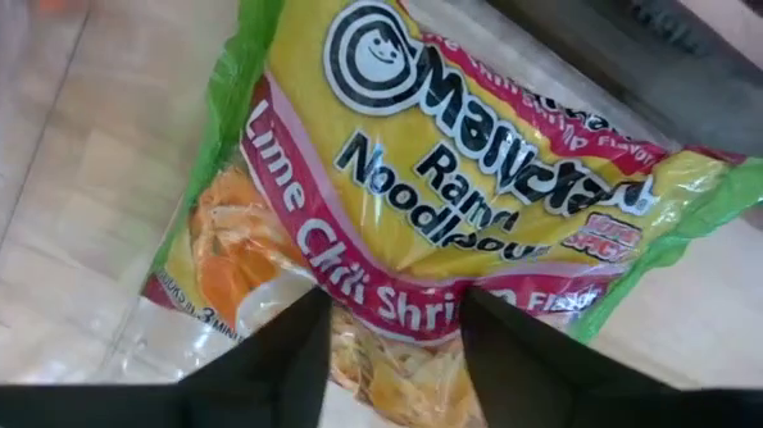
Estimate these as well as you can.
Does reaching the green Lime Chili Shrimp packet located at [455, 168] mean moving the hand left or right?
right
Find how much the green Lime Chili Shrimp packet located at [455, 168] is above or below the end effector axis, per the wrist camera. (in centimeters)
3.8 centimetres up
